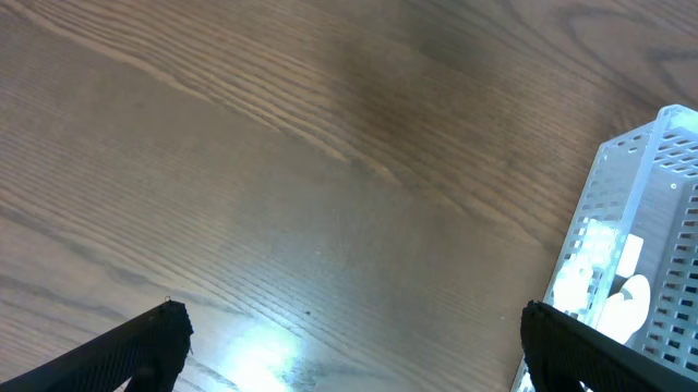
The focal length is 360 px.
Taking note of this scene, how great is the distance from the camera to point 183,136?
36.5 centimetres

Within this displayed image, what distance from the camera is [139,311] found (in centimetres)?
34.8

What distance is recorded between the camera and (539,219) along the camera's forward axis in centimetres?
37.1

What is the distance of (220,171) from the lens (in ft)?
1.191

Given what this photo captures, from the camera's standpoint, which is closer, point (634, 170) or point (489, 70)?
point (634, 170)

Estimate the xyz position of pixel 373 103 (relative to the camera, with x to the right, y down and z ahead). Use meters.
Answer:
(0.023, -0.098, 0.375)

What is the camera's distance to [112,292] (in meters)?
0.349

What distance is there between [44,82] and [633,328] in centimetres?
65.5

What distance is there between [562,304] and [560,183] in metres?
0.125

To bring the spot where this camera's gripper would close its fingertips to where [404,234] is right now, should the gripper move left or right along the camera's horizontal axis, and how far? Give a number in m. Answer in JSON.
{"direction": "right", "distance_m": 0.055}

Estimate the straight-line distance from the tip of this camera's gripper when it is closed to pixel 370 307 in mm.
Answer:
274

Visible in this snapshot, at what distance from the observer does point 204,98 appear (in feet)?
1.210

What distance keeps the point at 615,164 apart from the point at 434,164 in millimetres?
171

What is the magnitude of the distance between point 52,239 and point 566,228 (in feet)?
1.728

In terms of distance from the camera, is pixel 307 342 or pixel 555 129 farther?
pixel 555 129

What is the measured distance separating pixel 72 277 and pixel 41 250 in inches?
1.60

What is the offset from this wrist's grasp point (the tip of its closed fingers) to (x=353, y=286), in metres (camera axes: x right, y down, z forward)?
(0.003, 0.058, 0.263)

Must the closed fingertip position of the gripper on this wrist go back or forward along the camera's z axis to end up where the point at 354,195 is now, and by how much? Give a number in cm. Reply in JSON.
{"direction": "forward", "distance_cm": 27.1}

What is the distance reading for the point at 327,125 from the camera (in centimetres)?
37.1

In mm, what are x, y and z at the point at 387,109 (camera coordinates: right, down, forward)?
(38, -92, 375)

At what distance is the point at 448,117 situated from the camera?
377 millimetres

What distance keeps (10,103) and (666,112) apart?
62.1cm

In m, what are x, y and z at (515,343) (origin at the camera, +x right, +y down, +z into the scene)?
(0.167, 0.150, 0.359)

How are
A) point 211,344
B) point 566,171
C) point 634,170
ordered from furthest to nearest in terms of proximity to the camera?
point 566,171, point 211,344, point 634,170

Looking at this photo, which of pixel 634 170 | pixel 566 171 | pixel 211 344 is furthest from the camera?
pixel 566 171

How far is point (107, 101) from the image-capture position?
0.365 meters
